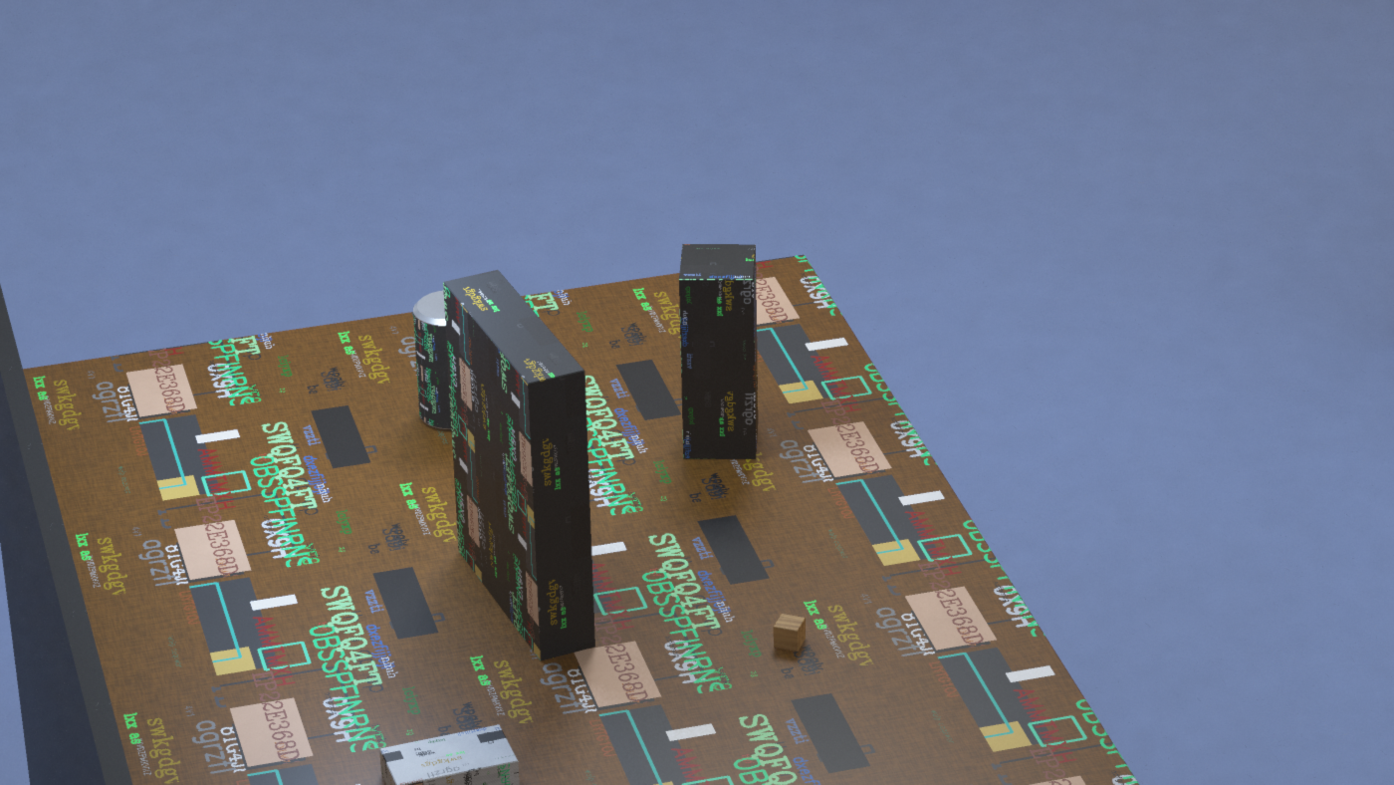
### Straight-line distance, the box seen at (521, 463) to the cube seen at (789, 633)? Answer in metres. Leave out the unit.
0.28

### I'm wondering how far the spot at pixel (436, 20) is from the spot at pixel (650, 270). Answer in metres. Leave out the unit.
0.90

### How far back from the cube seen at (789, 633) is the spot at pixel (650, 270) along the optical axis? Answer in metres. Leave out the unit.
2.11

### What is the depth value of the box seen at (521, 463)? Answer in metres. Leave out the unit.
3.51

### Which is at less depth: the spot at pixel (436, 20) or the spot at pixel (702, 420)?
spot at pixel (702, 420)

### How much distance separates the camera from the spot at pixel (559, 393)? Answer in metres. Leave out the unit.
3.46

